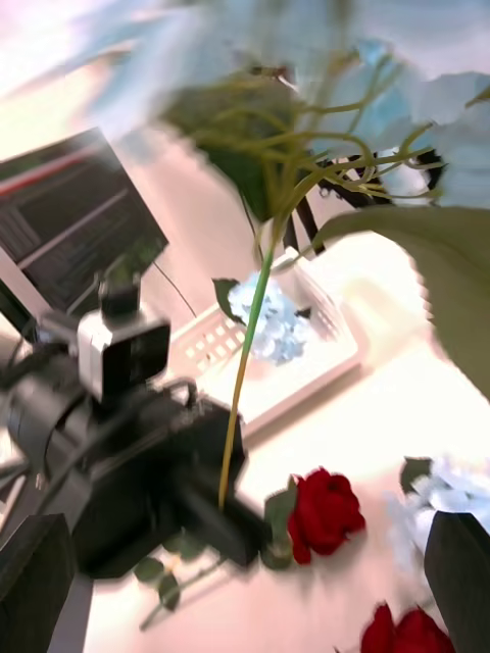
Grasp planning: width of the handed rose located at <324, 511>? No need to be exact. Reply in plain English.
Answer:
A grasp on the handed rose located at <324, 511> requires a jaw opening of about 77 mm.
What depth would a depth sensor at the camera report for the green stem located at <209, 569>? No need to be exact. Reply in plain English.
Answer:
The scene depth at the green stem located at <209, 569> is 482 mm.
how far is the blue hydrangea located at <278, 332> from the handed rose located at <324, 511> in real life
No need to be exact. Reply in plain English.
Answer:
Measured point to point, the handed rose located at <324, 511> and the blue hydrangea located at <278, 332> are 299 mm apart.
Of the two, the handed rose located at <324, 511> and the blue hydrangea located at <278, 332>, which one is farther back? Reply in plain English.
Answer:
Out of the handed rose located at <324, 511> and the blue hydrangea located at <278, 332>, the one further from the camera is the blue hydrangea.
